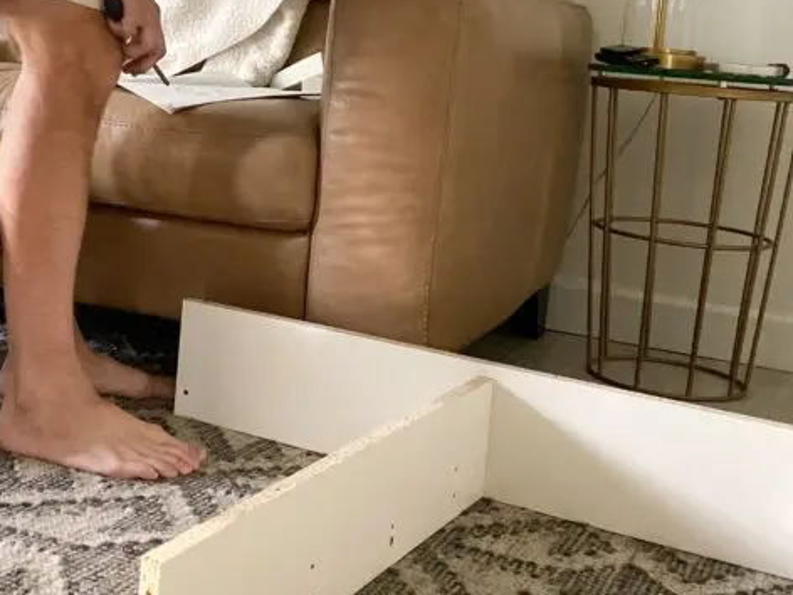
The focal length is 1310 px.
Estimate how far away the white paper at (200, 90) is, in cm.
175.6
